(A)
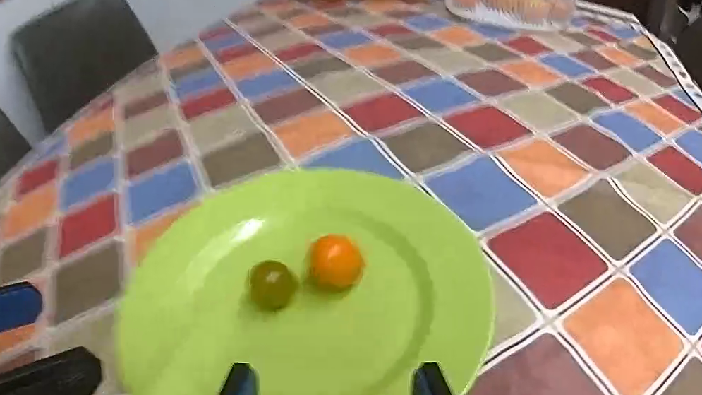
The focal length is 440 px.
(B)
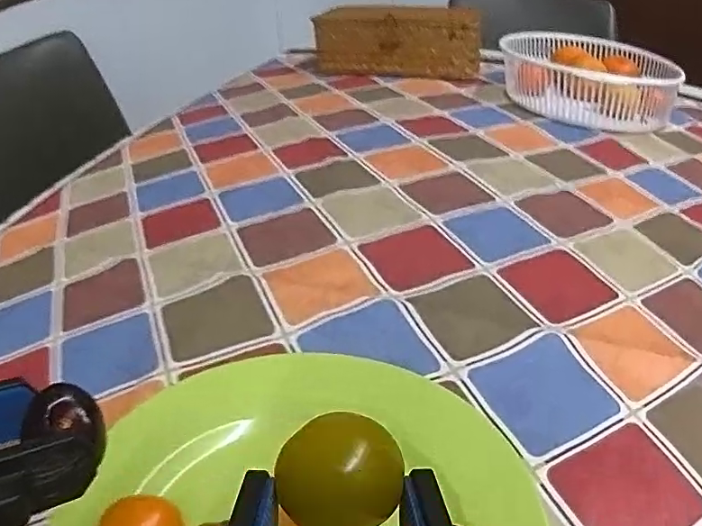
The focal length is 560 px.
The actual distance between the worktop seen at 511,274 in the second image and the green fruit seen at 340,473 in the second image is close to 0.297 m.
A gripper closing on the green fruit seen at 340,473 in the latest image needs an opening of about 0.029 m.
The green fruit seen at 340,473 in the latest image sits 0.113 m from the camera.
